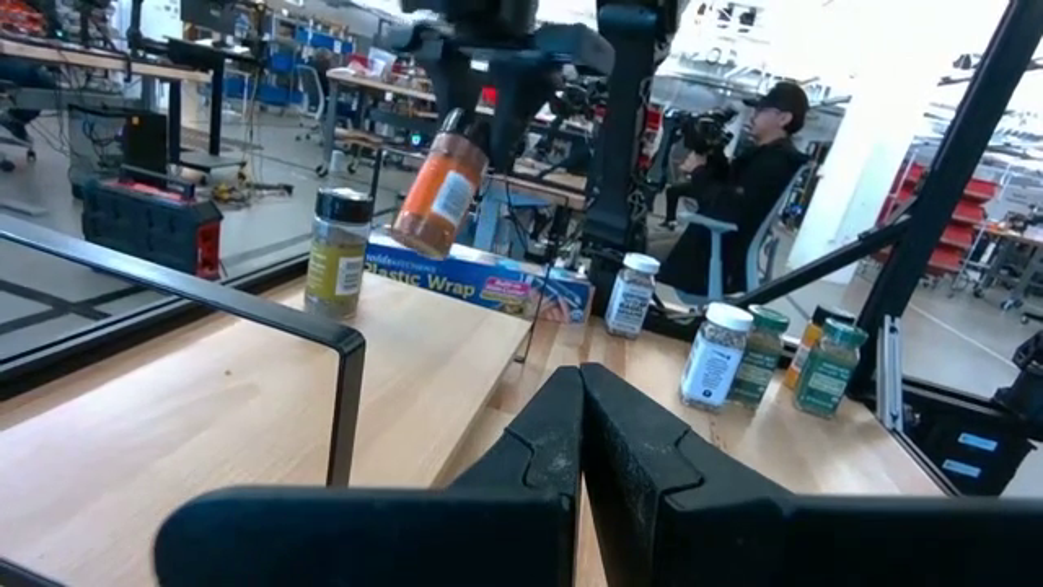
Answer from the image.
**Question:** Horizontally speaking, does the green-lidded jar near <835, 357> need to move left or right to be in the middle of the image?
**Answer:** left

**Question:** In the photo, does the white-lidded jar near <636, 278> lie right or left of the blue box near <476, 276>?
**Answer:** right

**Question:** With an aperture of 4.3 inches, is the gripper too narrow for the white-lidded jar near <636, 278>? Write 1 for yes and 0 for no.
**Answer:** 0

